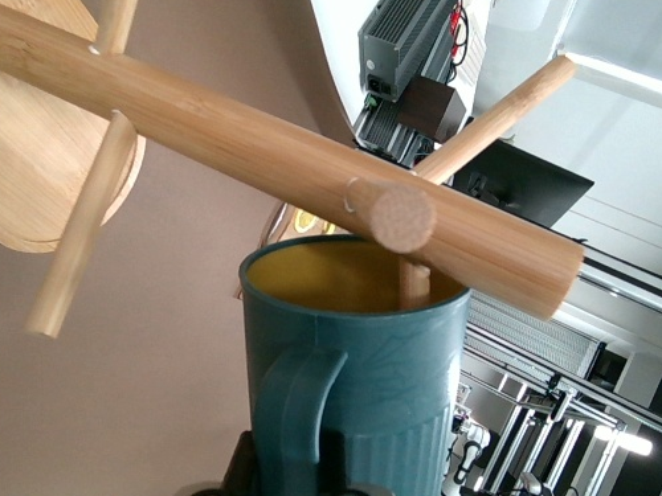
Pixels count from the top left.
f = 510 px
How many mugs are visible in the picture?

There is one mug visible.

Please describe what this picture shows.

A teal mug with a yellow interior is positioned at a wooden rack with pegs, with electronic equipment and metal framing visible in the background of a workspace.

Hey, which is nearer the camera, the spot at pixel x=156, y=255 or the spot at pixel x=419, y=234?

spot at pixel x=419, y=234

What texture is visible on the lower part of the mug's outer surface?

The lower part of the mug has vertical ridges.

What's the distance from my viewpoint to the cup at x=387, y=353 (mm)?

136

Judge whether the point at x=293, y=445 lies more than 60 mm away from the camera. (Y/N)

Y.

